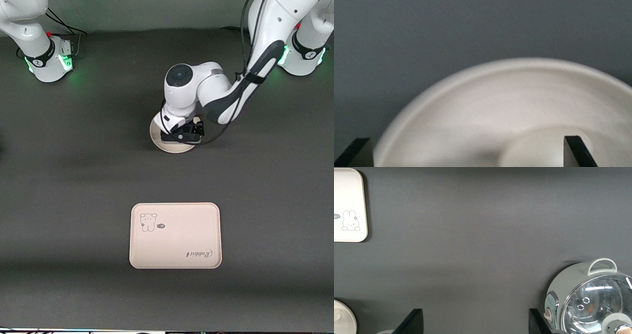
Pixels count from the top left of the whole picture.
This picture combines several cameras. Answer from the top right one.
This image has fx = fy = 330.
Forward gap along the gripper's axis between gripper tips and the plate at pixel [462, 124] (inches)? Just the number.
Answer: 1.6
